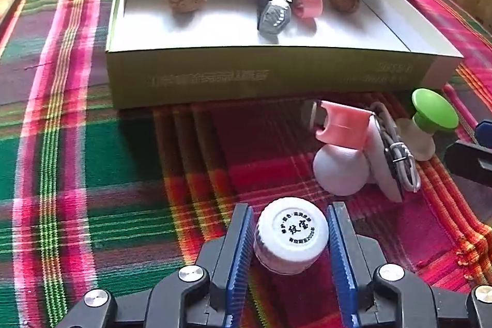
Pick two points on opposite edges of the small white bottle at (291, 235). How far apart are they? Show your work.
Physical size ≈ 3.0 cm
Opposite edges: (287, 275), (296, 197)
Size in pixels = √((296 − 287)² + (275 − 197)²) = 79 px
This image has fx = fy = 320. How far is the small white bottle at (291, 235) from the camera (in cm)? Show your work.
Depth = focal length × physical size ÷ size in pixels = 320 × 3.0 ÷ 79 = 12.2 cm
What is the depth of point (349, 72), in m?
0.186
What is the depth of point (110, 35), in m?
0.127
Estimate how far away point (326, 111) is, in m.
0.140
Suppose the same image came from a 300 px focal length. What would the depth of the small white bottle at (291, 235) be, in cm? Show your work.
Depth = focal length × physical size ÷ size in pixels = 300 × 3.0 ÷ 79 = 11.4 cm
